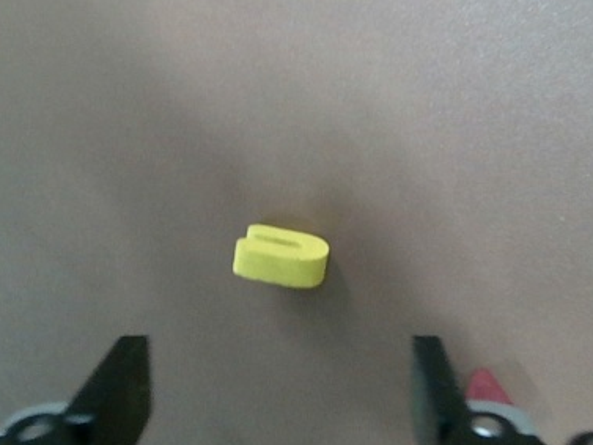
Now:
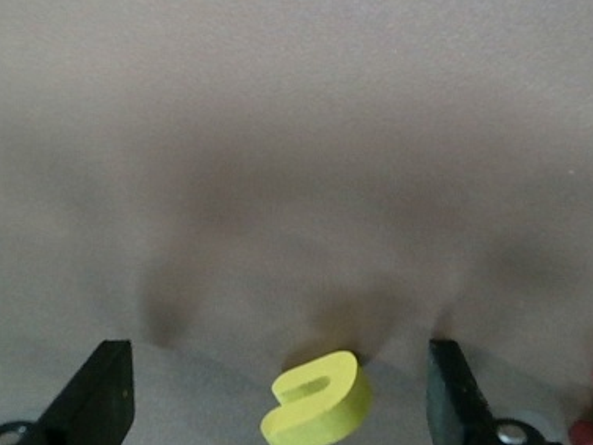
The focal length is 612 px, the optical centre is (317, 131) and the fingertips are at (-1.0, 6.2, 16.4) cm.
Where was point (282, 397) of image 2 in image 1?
[254, 236]
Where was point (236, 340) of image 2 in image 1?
[247, 177]
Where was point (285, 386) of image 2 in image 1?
[260, 232]
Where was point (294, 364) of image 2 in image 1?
[274, 223]
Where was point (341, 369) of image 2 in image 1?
[313, 245]
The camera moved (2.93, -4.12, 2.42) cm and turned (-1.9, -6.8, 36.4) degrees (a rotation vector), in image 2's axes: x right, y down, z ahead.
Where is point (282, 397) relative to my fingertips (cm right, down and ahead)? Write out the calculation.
Same point in image 1: (254, 236)
Lens distortion: small
Without the rotation = (254, 236) rotated by (1.9, 6.8, -36.4) degrees = (390, 211)
Parallax in y = 211 - 397 = -186 px
Pixels from centre = 211 - 131 = 80 px
Depth = (focal length * move down - pixels from centre * move ahead) / parallax = (612 * (-4.12) - 80 * 2.42) / (-186) = (-2521.44 - 193.6) / (-186) = -2715.04 / (-186) = 14.6 cm
Right of the camera = (x - centre x) * depth / focal length = (282 - 317) * 14.6 / 612 = -0.8 cm
Down from the camera = (y - centre y) * depth / focal length = (397 - 131) * 14.6 / 612 = 6.3 cm
From the fingertips = (right, down, depth) - fingertips = (-0.8, 6.3, 14.6) - (-1.0, 6.2, 16.4) = (0.2, 0.1, -1.8) cm
Between the fingers? yes
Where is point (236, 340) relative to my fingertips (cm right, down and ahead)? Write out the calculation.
Same point in image 1: (247, 177)
Lens distortion: small
Without the rotation = (247, 177) rotated by (1.9, 6.8, -36.4) degrees = (350, 168)
Parallax in y = 168 - 340 = -172 px
Pixels from centre = 168 - 131 = 37 px
Depth = (focal length * move down - pixels from centre * move ahead) / parallax = (612 * (-4.12) - 37 * 2.42) / (-172) = (-2521.44 - 89.54) / (-172) = -2610.98 / (-172) = 15.2 cm
Right of the camera = (x - centre x) * depth / focal length = (236 - 317) * 15.2 / 612 = -2.0 cm
Down from the camera = (y - centre y) * depth / focal length = (340 - 131) * 15.2 / 612 = 5.2 cm
From the fingertips = (right, down, depth) - fingertips = (-2.0, 5.2, 15.2) - (-1.0, 6.2, 16.4) = (-1.0, -1.0, -1.2) cm
Between the fingers? maybe
